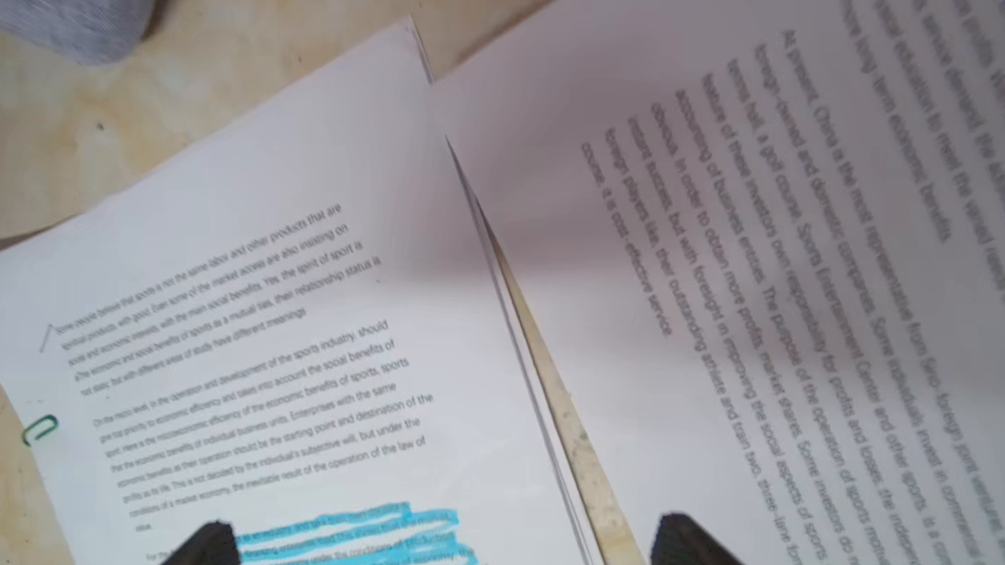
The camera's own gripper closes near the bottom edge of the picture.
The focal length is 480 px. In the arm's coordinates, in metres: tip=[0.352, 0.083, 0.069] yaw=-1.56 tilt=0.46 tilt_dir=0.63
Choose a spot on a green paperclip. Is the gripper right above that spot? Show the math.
Green paperclip: pixel (47, 423)
Where the gripper would land: (495, 441)
Offset right in the picture ≈ -0.199 m
Offset up in the picture ≈ -0.016 m (measured in the arm's xy plane; from this camera angle, the point appears above the landing spot)
Picture right, in the arm's axes = (cos(yaw), sin(yaw)) = (cos(-1.56), sin(-1.56)) = (0.011, -1.000)
Picture up, in the arm's axes = (-sin(yaw), cos(yaw)) = (1.000, 0.011)
Move = offset right × picture right + offset up × picture up = -0.199 × (0.011, -1.000) + (-0.016) × (1.000, 0.011) = (-0.018, 0.199) m
New position = tip + move = (0.352, 0.083) + (-0.018, 0.199) = (0.334, 0.282) m
Length of the move = √((-0.018)² + 0.199²) = 0.200 m
Lined up (within 0.02 m)? 0.200 ≥ 0.02, so no
